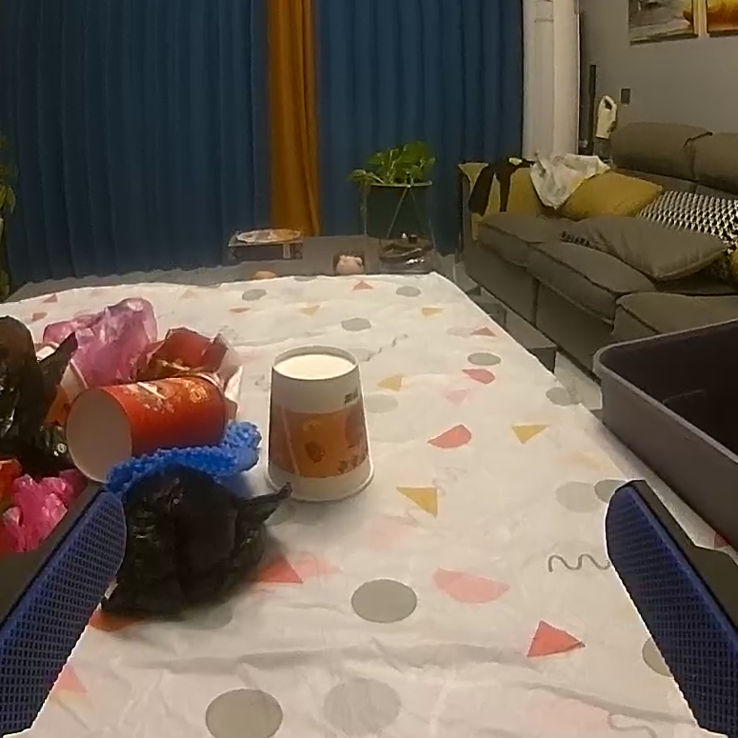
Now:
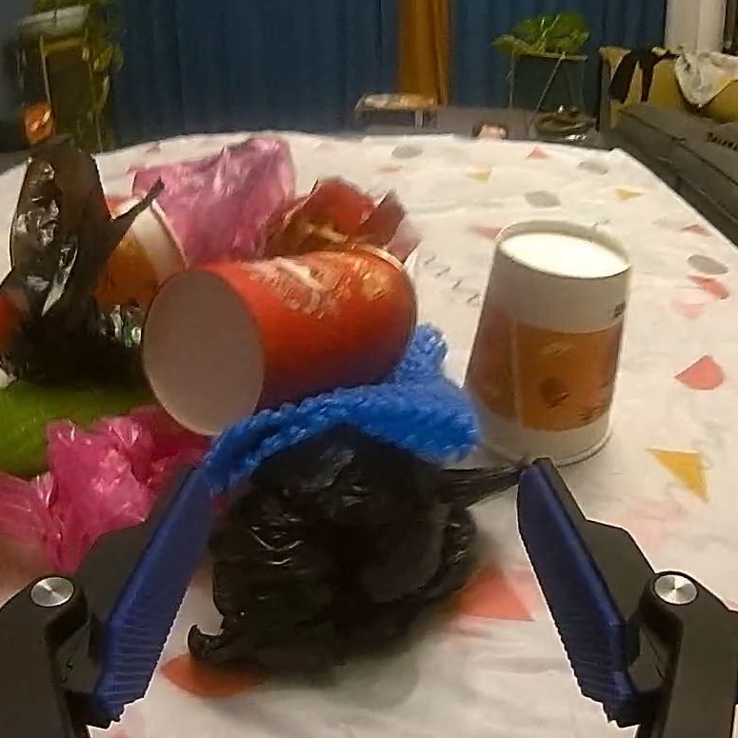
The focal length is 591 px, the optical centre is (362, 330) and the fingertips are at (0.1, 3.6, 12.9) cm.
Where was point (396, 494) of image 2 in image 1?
[201, 499]
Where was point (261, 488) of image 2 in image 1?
[132, 498]
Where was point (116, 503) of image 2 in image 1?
[55, 519]
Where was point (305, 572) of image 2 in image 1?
[157, 543]
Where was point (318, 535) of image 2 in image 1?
[163, 524]
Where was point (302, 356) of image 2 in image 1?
[153, 436]
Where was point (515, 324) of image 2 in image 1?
[285, 412]
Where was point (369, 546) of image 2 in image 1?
[189, 530]
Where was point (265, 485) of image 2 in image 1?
[133, 496]
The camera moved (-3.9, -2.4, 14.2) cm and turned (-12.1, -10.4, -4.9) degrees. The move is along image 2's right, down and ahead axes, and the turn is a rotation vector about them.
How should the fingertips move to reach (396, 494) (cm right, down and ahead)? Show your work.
In image 1: (201, 499)
Lens distortion: too large to triangulate
Depth ≈ 14.3 cm
Right of the camera ≈ 0.9 cm
Down from the camera ≈ 4.1 cm
From the fingertips = (right, down, depth) − fingertips = (0.9, 4.1, 14.3) − (0.1, 3.6, 12.9) = (0.8, 0.5, 1.4) cm
Between the fingers? maybe
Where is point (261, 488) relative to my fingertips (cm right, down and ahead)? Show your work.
In image 1: (132, 498)
Lens distortion: too large to triangulate
Depth ≈ 14.4 cm
Right of the camera ≈ -2.5 cm
Down from the camera ≈ 4.0 cm
From the fingertips = (right, down, depth) − fingertips = (-2.5, 4.0, 14.4) − (0.1, 3.6, 12.9) = (-2.6, 0.4, 1.5) cm
Between the fingers? maybe
